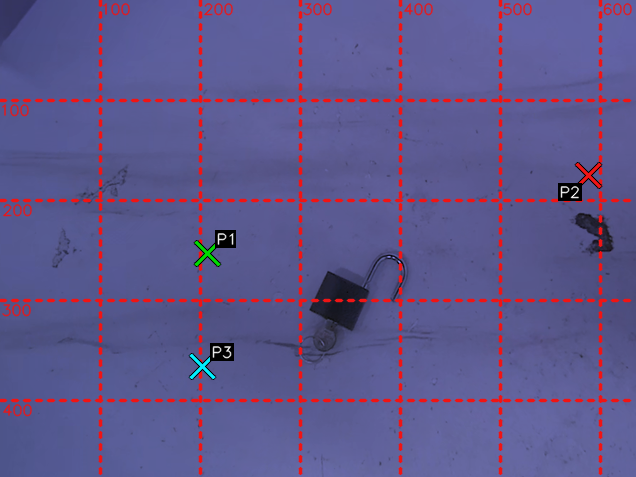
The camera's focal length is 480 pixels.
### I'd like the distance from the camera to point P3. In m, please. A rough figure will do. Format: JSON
{"estimate_m": 0.35}

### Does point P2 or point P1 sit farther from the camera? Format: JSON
{"estimate": "point P1"}

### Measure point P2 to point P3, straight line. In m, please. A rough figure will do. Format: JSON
{"estimate_m": 0.30}

